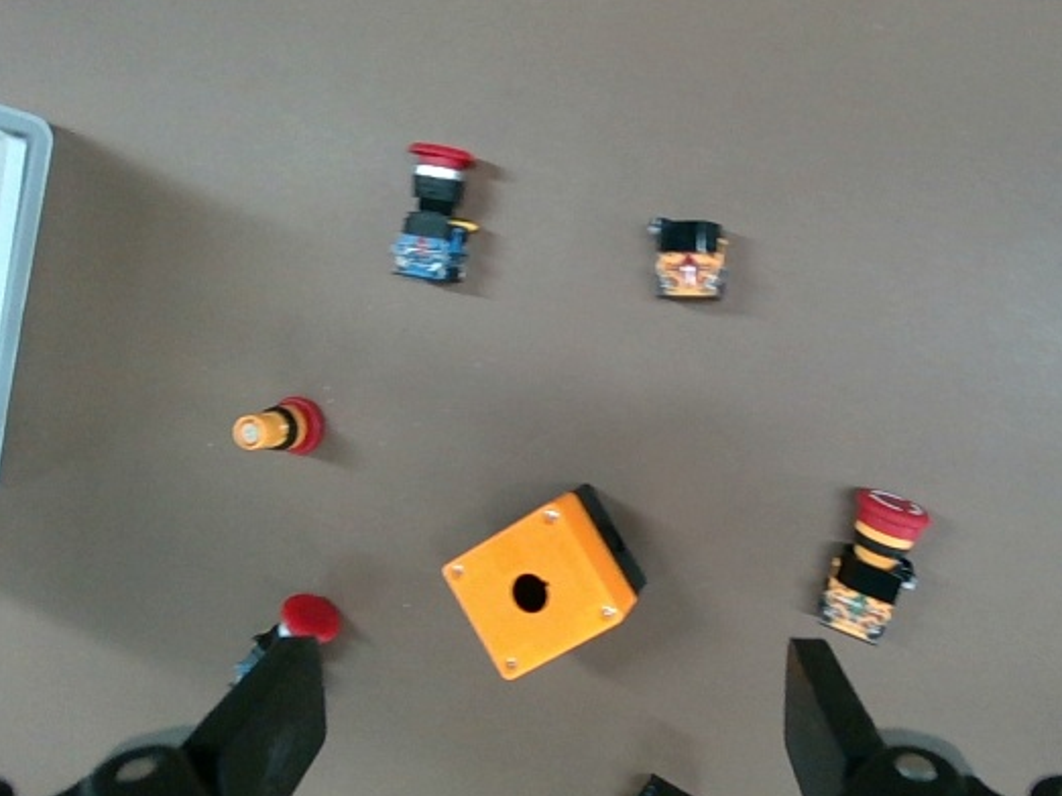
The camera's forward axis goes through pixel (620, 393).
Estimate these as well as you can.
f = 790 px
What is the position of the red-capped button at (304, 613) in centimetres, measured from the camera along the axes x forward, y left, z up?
(50.5, 20.3, -14.1)

